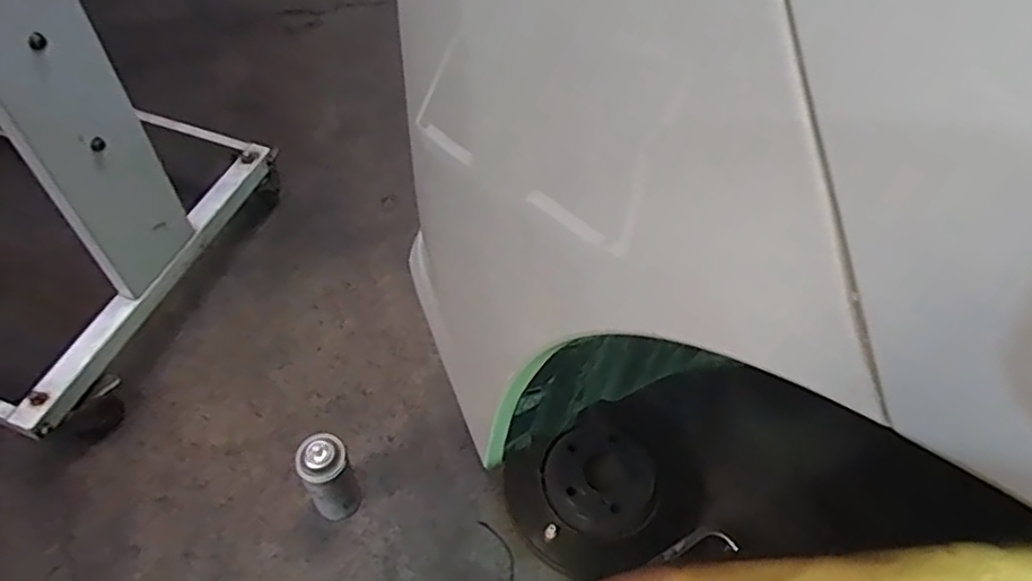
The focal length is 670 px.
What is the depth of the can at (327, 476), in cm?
92.6
